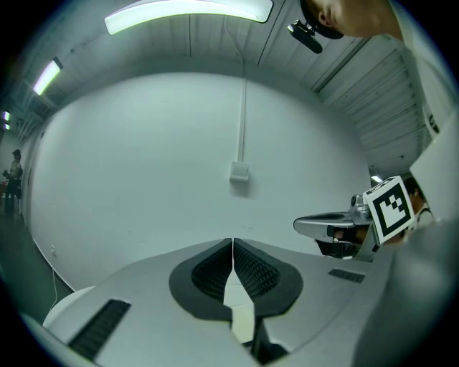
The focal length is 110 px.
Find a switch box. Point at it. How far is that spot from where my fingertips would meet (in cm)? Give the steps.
Where the fingertips would meet: at (238, 234), depth ≈ 11.0 cm
Switch box: at (239, 172), depth ≈ 49.3 cm
Ahead = object depth − fingertip depth = 49.3 − 11.0 = 38.3 cm
Right of the fingertips ≈ 2.7 cm
Down from the fingertips ≈ -10.9 cm
Total distance = √(ahead² + right² + down²) = √(38.3² + 2.7² + (-10.9)²) = 39.9 cm
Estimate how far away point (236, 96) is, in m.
0.62
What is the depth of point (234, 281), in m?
0.45
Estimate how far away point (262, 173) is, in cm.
55.7
